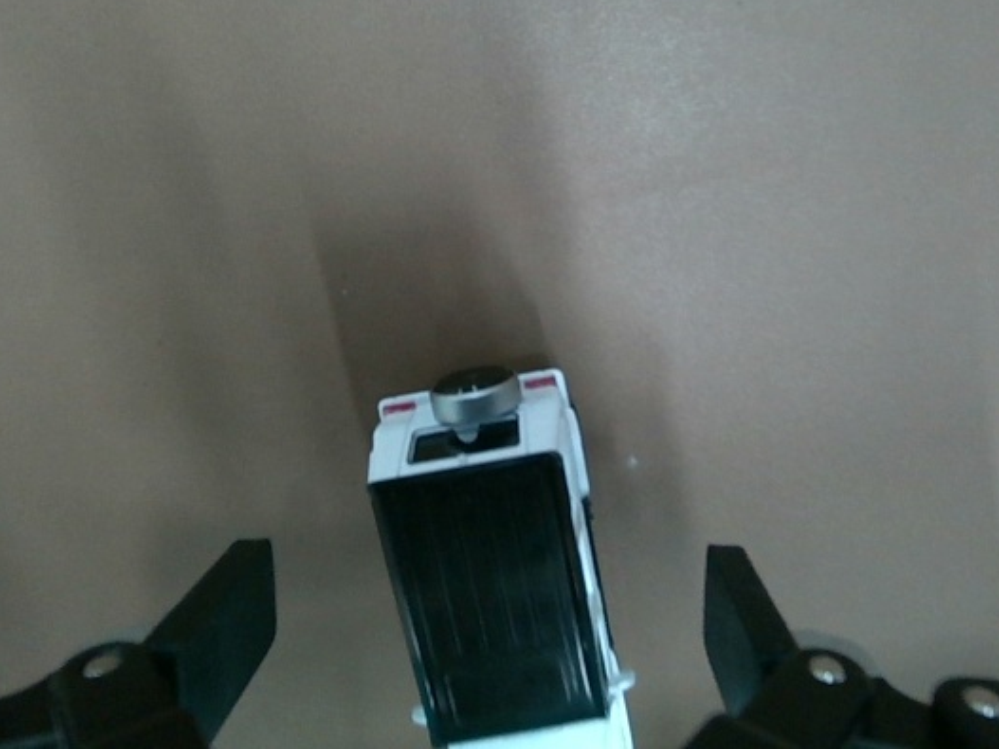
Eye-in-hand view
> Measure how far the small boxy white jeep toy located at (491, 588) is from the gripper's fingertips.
0.2 inches.
